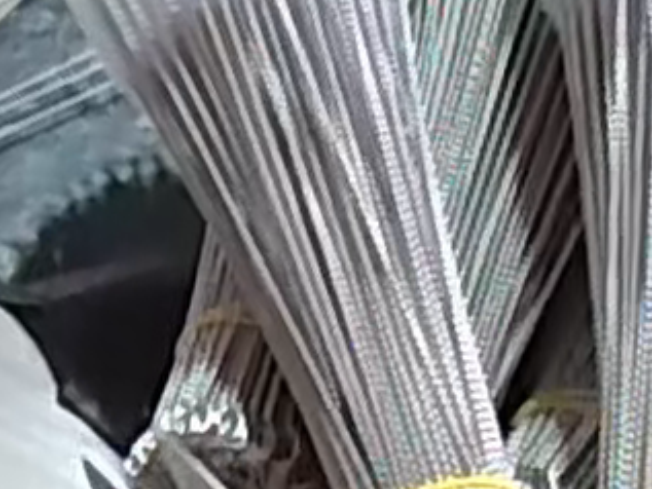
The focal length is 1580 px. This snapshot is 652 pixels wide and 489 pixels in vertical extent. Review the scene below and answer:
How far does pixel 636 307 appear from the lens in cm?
35.3

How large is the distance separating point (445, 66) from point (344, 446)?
125 millimetres

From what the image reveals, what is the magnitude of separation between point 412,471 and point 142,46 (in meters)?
0.14

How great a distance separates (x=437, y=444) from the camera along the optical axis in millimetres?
334

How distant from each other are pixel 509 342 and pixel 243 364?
67 mm

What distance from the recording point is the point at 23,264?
1.469ft

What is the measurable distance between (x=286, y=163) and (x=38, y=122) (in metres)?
0.15

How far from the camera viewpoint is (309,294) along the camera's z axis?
1.175 feet

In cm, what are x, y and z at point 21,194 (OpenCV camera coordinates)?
(-9.1, -1.5, 47.0)

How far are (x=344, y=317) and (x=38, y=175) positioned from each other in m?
0.16

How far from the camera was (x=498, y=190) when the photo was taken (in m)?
0.41

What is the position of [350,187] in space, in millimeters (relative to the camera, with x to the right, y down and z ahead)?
(6, -13, 364)

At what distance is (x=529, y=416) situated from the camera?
0.40 m

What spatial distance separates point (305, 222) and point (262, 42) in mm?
49

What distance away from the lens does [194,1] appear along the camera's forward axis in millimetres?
392

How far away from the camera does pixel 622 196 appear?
364mm

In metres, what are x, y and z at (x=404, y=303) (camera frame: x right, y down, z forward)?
(0.017, 0.013, 0.353)

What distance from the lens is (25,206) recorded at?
0.47 metres
